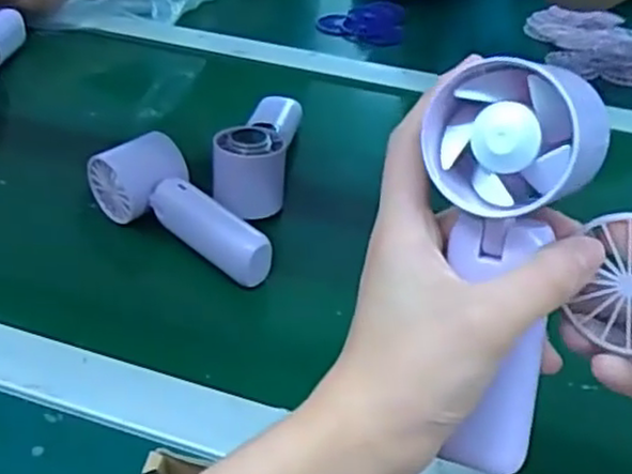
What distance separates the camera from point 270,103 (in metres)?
0.675

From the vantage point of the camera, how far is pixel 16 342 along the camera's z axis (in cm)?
46.0

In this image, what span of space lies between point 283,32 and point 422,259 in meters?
0.816

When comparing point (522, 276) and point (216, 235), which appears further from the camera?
point (216, 235)

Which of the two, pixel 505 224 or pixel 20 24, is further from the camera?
pixel 20 24

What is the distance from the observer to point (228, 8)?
966mm

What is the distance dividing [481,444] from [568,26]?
685mm

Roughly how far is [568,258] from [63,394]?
0.969ft

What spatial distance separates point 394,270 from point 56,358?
0.262 meters

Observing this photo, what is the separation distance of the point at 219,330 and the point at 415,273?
0.307m

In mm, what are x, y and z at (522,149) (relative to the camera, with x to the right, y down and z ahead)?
(71, -30, 259)

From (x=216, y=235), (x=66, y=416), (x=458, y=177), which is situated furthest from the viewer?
(x=216, y=235)

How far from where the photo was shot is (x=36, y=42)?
0.811 m

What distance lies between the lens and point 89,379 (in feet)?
1.431

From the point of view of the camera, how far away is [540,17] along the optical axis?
0.865 metres

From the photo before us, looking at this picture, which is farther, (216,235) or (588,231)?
(216,235)

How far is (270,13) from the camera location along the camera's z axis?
3.350 feet

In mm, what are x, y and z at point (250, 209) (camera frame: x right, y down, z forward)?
(-49, -21, 561)

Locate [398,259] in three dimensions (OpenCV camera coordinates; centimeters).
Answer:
(3.0, 0.8, 27.3)

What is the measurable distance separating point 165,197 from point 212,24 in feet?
1.518

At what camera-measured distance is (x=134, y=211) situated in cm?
53.7

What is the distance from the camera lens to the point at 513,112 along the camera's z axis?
10.21 inches

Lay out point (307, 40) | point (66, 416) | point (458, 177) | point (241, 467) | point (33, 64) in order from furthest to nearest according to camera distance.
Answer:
point (307, 40), point (33, 64), point (66, 416), point (458, 177), point (241, 467)
